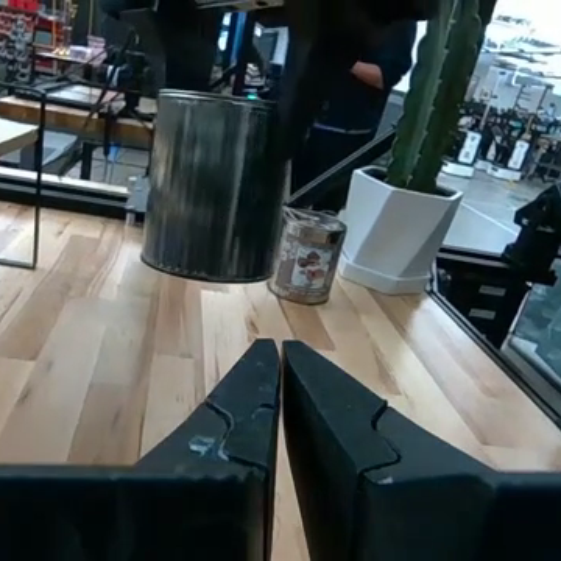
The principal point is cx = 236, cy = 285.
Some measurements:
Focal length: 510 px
> What are the coordinates, in cm, of the silver-grey metal jar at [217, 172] in a camera-centered frame with axes x right, y forward, z up?
(-0.9, 24.1, 5.4)
